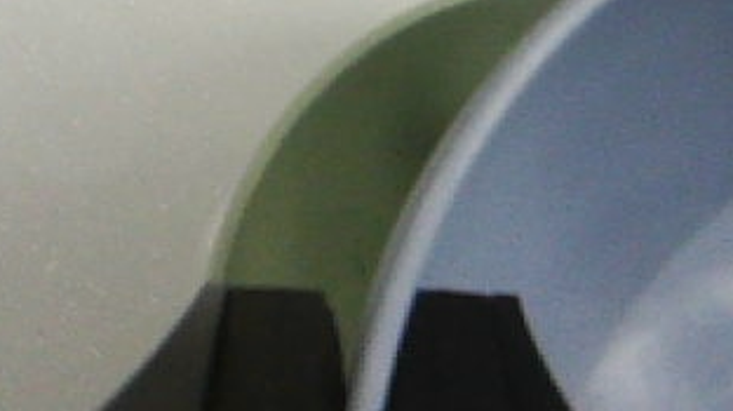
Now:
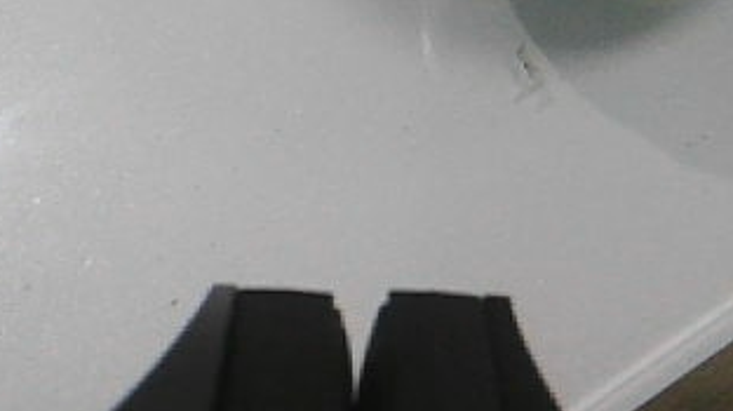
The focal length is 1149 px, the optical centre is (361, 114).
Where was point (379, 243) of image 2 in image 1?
out of view
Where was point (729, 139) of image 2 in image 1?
out of view
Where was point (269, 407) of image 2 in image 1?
on the gripper
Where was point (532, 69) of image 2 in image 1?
out of view
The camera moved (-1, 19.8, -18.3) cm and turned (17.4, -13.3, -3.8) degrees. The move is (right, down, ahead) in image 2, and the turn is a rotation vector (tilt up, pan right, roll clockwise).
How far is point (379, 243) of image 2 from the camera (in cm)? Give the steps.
Same point in image 1: out of view, so can't triangulate
Estimated depth ≈ 34.1 cm
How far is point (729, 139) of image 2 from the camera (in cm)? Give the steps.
Same point in image 1: out of view, so can't triangulate
Estimated depth ≈ 35.3 cm
